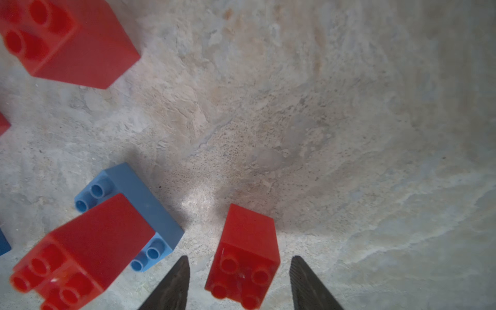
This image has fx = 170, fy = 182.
If this photo were flipped left to right, would the red brick at x=246, y=257 appear to the left or right of the light blue brick at x=150, y=203?
1. right
2. left
2.
Between the light blue brick at x=150, y=203 and the image centre, which has the larger pixel x-coordinate, the object or the centre?
1. the centre
2. the object
1.
